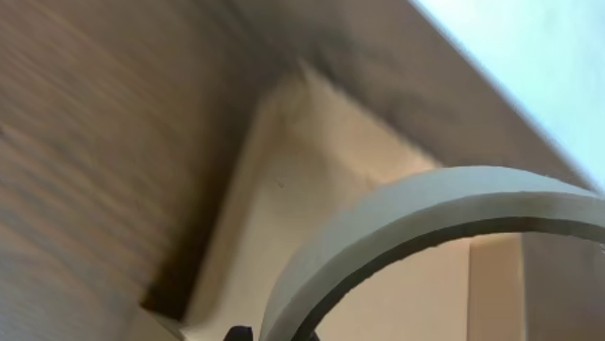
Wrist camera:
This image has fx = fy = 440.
**What's the camera depth reading for the spot at (71, 340)? A rough figure will do.**
About 24 centimeters.

**How far is the spot at (478, 138) from me, looking through this camera? A rough figure will do.**
Estimated at 45 centimeters.

**Is the spot at (477, 253) further away from the camera than the spot at (372, 315)?**
Yes

**Check whether the spot at (487, 23) lies at a greater depth than the spot at (46, 43).**
Yes

**How far is the spot at (433, 198) from me, looking through this camera? A rough figure will do.**
8 centimeters or so.

**Checking: how far is the spot at (46, 43) from the spot at (477, 253)? A rough figure will do.**
It comes to 31 centimeters.

**What is the distance between the spot at (372, 315) and the spot at (71, 340), measured point to point? A rough figure will do.**
About 18 centimeters apart.

